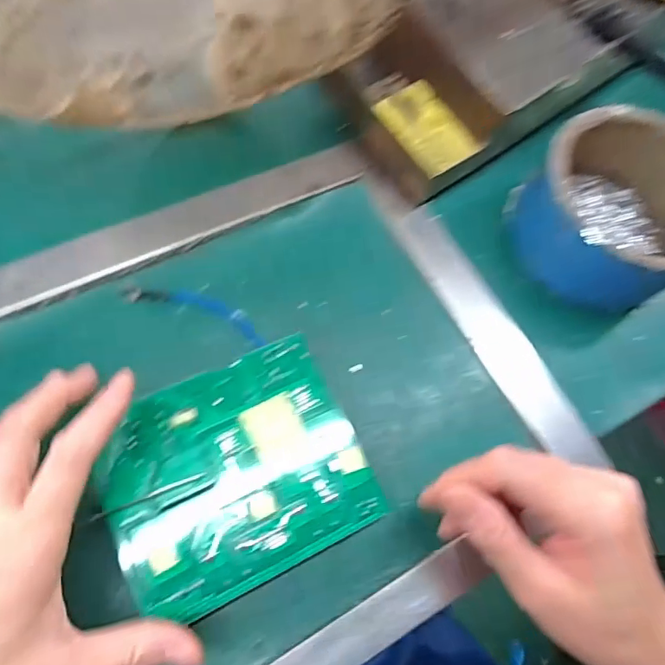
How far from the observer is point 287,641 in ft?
0.819

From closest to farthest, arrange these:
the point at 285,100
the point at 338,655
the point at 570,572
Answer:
the point at 570,572 → the point at 338,655 → the point at 285,100

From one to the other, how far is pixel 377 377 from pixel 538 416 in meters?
0.103

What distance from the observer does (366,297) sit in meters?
0.331

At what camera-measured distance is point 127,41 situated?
0.317m

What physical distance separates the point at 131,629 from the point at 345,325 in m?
0.200

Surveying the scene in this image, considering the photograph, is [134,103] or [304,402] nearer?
[304,402]

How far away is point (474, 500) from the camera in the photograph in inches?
8.27

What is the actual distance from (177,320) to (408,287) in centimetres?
15.4

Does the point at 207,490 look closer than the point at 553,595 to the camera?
No

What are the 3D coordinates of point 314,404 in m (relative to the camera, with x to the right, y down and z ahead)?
(-0.010, 0.041, 0.278)

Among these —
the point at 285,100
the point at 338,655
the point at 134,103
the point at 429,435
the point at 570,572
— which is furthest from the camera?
the point at 285,100

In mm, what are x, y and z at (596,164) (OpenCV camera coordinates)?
(200, -126, 378)

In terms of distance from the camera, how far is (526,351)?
31.9 centimetres

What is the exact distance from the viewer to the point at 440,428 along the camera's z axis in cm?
30.4

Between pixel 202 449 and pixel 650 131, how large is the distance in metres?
0.357

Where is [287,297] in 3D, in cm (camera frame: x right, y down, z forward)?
(-3.0, -2.3, 32.8)

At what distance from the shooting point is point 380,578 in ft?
0.881

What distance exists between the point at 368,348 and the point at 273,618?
16.4cm

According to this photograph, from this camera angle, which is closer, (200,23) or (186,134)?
(200,23)

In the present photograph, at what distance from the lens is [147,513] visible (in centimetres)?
24.6

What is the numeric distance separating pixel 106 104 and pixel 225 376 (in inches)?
7.54

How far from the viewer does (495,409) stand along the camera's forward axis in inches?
12.17
